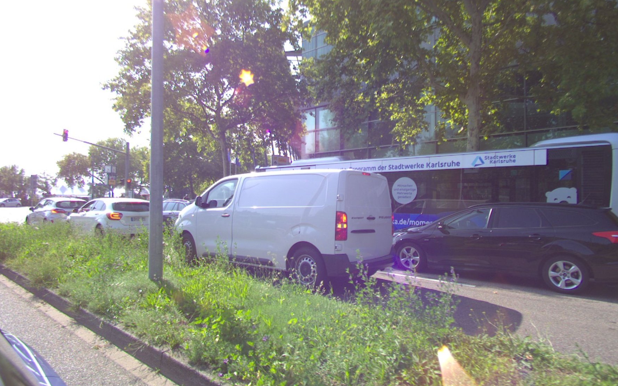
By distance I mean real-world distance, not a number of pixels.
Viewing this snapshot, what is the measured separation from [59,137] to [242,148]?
1220 centimetres

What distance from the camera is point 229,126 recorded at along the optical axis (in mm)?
22883

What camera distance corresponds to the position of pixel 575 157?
778 centimetres

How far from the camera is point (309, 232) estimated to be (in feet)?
17.0

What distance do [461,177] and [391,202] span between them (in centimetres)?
650

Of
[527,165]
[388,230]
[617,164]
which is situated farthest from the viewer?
[527,165]

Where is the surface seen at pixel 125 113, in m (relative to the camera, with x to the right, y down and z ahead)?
(-11.84, -4.97, 22.53)

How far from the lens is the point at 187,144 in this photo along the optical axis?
169ft

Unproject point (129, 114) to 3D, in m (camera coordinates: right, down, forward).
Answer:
(-10.51, -4.48, 20.39)

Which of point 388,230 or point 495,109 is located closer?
point 388,230

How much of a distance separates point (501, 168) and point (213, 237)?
7.09 m

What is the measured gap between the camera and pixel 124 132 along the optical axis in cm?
2211

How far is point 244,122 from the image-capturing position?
76.0 feet

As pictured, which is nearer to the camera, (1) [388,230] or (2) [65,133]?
(1) [388,230]

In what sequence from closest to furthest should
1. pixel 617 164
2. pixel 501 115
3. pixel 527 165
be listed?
pixel 617 164 → pixel 527 165 → pixel 501 115

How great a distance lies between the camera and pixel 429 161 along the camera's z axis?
9.88 meters

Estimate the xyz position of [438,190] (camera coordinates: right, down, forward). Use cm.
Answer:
(391, -8, 1050)

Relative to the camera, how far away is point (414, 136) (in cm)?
1884

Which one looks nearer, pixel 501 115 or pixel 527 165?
pixel 527 165

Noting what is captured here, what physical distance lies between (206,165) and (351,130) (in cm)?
3942

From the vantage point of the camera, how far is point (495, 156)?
8.82 meters

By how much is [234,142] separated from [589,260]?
24517 mm

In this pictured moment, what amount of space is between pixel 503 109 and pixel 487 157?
1008 cm
